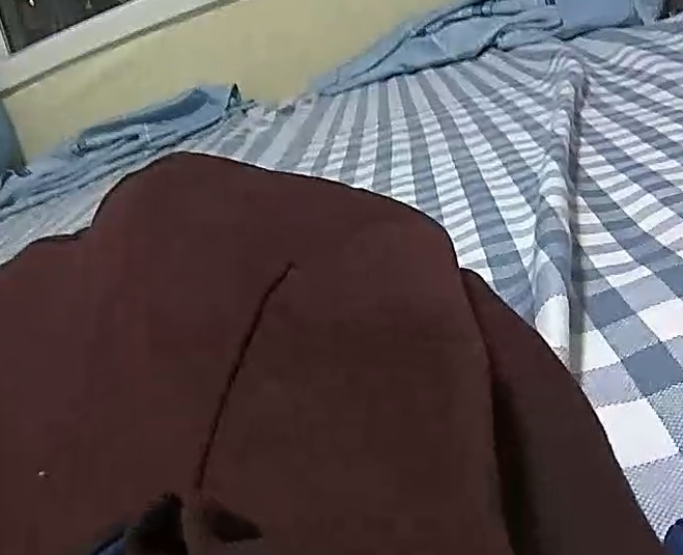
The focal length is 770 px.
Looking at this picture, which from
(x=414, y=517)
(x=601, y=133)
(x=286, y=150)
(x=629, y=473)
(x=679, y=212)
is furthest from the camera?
(x=286, y=150)

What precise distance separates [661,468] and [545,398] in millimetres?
39

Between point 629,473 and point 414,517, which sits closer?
point 414,517

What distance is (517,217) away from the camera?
370mm

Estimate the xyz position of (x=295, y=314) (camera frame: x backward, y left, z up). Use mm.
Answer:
(-182, 11, -9)

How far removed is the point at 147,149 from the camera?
1369mm

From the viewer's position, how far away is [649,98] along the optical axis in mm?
549

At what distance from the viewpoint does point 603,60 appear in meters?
0.776

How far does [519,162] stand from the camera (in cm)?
47.1

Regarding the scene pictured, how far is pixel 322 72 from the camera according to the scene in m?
1.465

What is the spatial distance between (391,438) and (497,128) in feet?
1.606

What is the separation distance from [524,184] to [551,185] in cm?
5.7

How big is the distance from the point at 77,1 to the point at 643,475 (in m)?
1.661

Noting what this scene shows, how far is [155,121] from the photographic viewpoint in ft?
4.676

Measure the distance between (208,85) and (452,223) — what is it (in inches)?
45.29

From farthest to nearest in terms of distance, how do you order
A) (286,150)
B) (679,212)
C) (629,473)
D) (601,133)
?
(286,150) → (601,133) → (679,212) → (629,473)

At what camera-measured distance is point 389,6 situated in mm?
1431

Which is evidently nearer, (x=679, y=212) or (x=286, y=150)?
(x=679, y=212)

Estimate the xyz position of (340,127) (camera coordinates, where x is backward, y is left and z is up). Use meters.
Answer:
(-0.881, 0.003, 0.173)

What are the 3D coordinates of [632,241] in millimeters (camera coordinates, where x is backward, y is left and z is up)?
(-298, -117, 16)

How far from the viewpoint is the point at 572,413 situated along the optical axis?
0.145 meters

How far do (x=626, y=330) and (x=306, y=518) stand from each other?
0.140 m

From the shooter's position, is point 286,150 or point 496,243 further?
point 286,150
